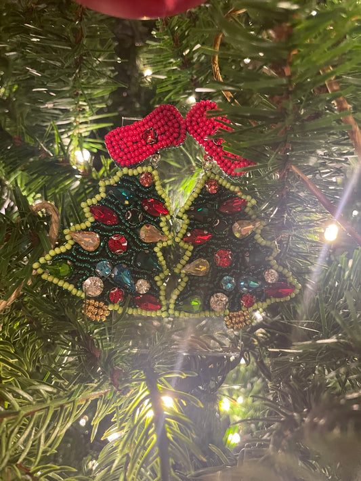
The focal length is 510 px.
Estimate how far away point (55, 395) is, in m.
0.180
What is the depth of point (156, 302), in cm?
20.2
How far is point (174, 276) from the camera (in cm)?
21.3
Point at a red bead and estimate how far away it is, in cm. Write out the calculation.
Location: (279, 289)
Edges: (265, 291), (294, 289)
Apparent size = sqrt((294 - 265)^2 + (291 - 289)^2) = 29 px
True size ≈ 1.1 cm
Distance = focal length * true size / apparent size = 510 * 1.1 / 29 = 19.3 cm
